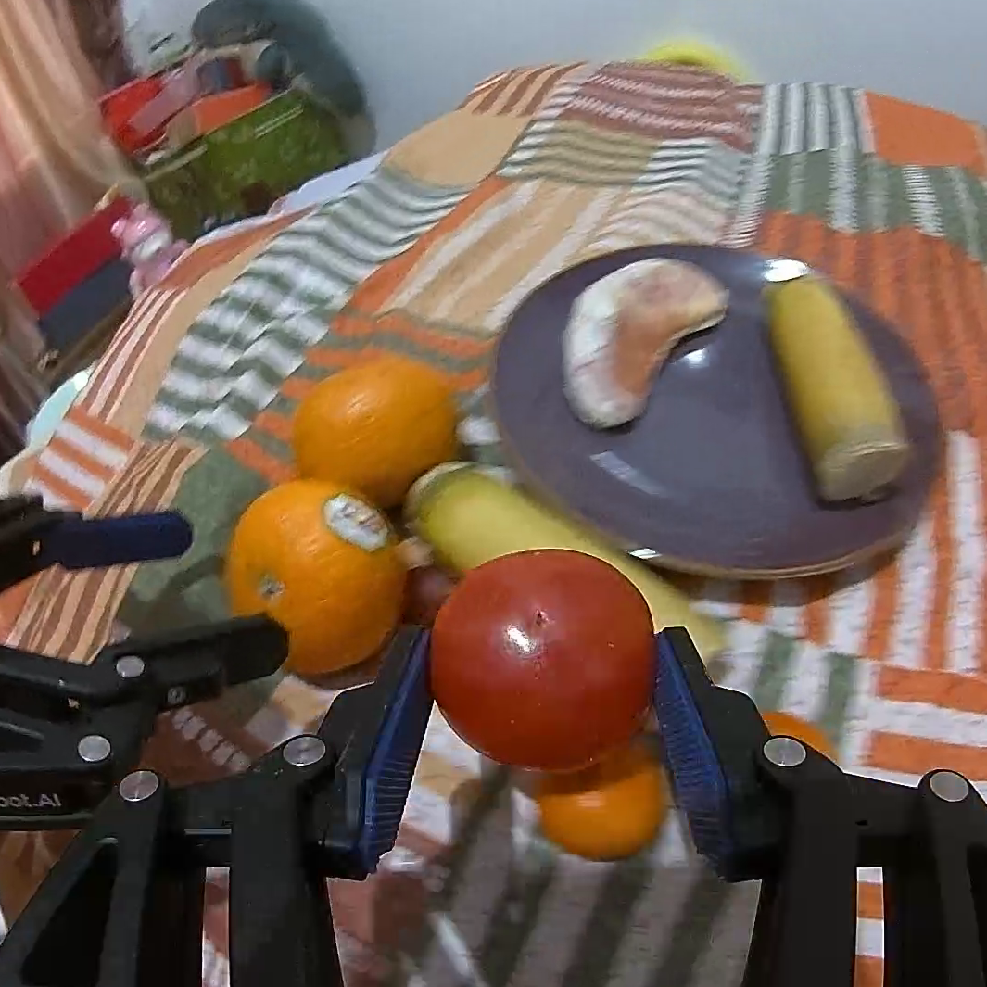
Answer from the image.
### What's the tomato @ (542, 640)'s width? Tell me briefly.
Measured across, the tomato @ (542, 640) comes to 4.4 cm.

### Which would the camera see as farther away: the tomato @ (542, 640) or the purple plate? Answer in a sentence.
Given the tomato @ (542, 640) and the purple plate, the farther one from the lens is the purple plate.

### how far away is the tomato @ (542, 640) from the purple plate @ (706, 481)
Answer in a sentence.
Going straight from the purple plate @ (706, 481) to the tomato @ (542, 640) covers 12.6 cm.

